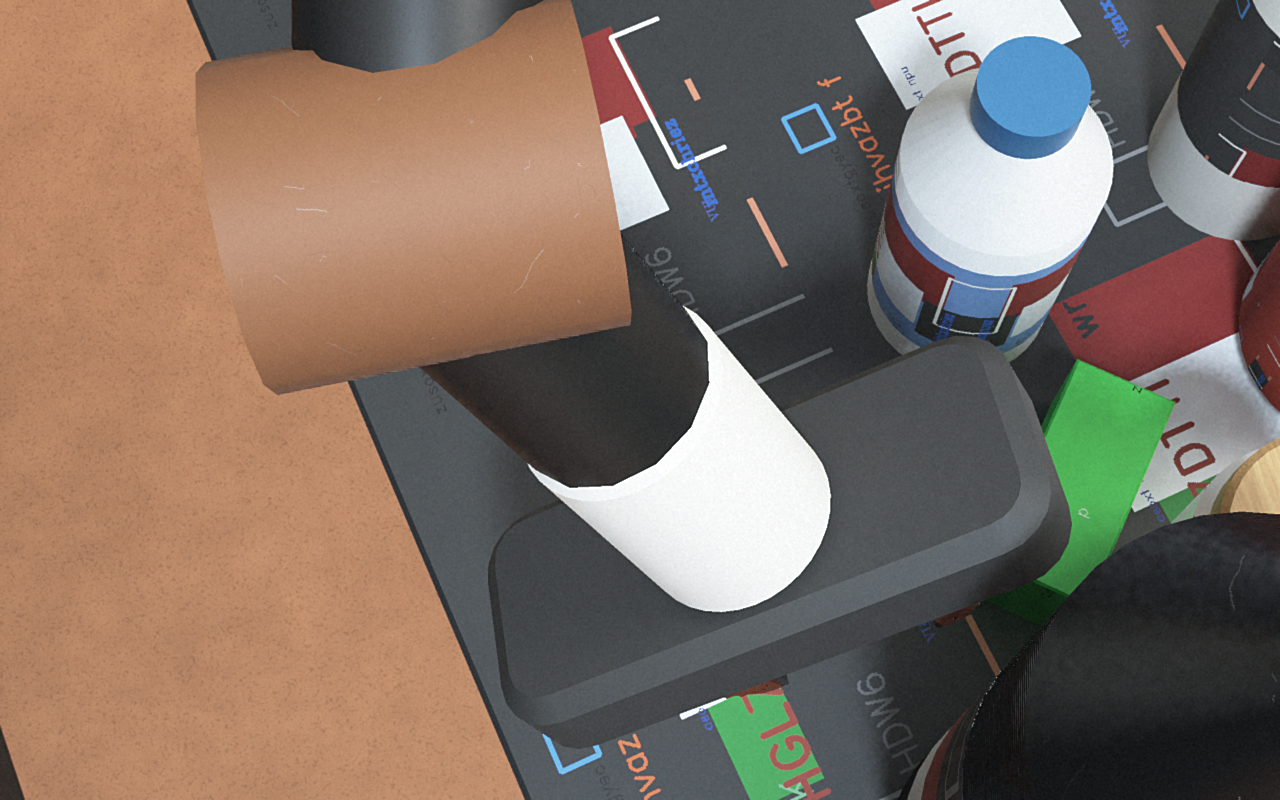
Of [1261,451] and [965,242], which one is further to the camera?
[965,242]

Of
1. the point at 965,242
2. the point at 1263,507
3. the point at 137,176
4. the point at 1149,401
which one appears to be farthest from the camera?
the point at 137,176

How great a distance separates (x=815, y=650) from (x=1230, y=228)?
28.2cm

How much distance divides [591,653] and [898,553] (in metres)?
0.074

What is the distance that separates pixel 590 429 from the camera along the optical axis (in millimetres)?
331

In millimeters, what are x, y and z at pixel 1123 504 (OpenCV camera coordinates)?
(144, 31, 539)

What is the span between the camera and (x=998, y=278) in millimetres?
520

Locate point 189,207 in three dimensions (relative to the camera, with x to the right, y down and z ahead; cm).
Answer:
(-37.3, -15.9, 149.2)

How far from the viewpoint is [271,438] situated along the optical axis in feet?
4.671

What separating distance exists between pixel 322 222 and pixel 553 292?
0.125ft

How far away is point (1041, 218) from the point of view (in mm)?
499

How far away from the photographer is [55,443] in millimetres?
1426

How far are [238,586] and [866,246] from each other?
0.884m

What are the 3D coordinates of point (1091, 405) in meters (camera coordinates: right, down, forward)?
(0.137, 0.002, 0.549)

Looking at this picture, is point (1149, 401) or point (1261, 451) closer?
point (1261, 451)

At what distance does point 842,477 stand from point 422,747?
0.993 meters

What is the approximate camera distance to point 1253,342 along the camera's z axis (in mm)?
580

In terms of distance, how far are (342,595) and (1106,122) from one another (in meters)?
0.883

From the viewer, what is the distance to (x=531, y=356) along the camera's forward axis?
31.1 centimetres

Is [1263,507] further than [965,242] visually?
No

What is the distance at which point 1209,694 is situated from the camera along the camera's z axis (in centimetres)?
28.8

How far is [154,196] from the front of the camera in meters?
1.496

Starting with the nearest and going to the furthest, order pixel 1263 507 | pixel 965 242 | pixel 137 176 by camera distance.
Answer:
1. pixel 1263 507
2. pixel 965 242
3. pixel 137 176
